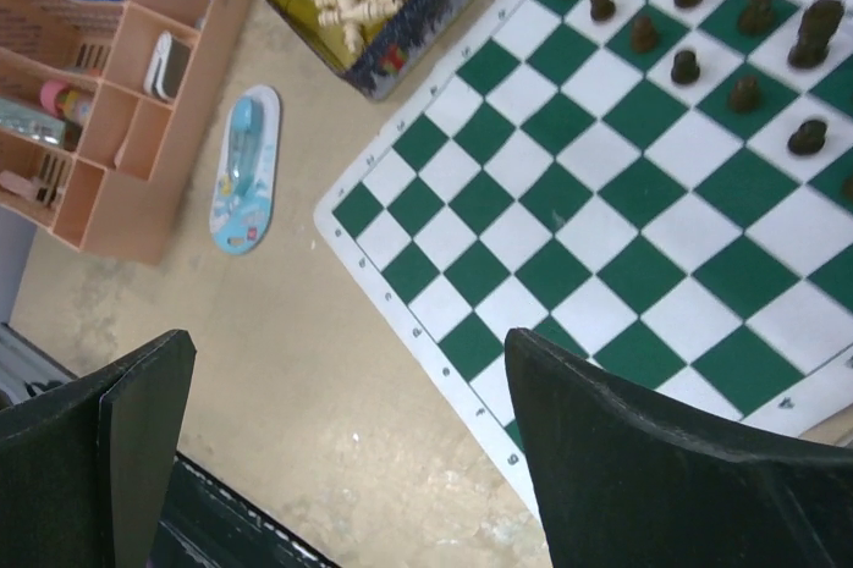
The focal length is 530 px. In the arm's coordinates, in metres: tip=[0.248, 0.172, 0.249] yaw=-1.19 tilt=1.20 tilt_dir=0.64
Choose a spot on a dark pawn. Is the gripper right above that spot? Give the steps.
Dark pawn: pixel (805, 143)
Going straight down, the gripper lands at: (555, 372)
Offset right in the picture ≈ 0.143 m
Offset up in the picture ≈ 0.115 m
Picture right, in the arm's axes = (cos(yaw), sin(yaw)) = (cos(-1.19), sin(-1.19)) = (0.372, -0.928)
Picture up, in the arm's axes = (-sin(yaw), cos(yaw)) = (0.928, 0.372)
Move = offset right × picture right + offset up × picture up = 0.143 × (0.372, -0.928) + 0.115 × (0.928, 0.372) = (0.160, -0.090) m
New position = tip + move = (0.248, 0.172) + (0.160, -0.090) = (0.408, 0.082) m
Distance to move = √(0.160² + (-0.090)²) = 0.184 m
Lined up (within 0.02 m)? 0.184 ≥ 0.02, so no
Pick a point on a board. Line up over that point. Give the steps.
Board: pixel (565, 202)
Going straight down, the gripper lands at: (555, 372)
Offset right in the picture ≈ 0.018 m
Offset up in the picture ≈ 0.111 m
Picture right, in the arm's axes = (cos(yaw), sin(yaw)) = (cos(-1.19), sin(-1.19)) = (0.372, -0.928)
Picture up, in the arm's axes = (-sin(yaw), cos(yaw)) = (0.928, 0.372)
Move = offset right × picture right + offset up × picture up = 0.018 × (0.372, -0.928) + 0.111 × (0.928, 0.372) = (0.110, 0.025) m
New position = tip + move = (0.248, 0.172) + (0.110, 0.025) = (0.358, 0.197) m
Distance to move = √(0.110² + 0.025²) = 0.113 m
Lined up already (within 0.02 m)? 0.113 ≥ 0.02, so no
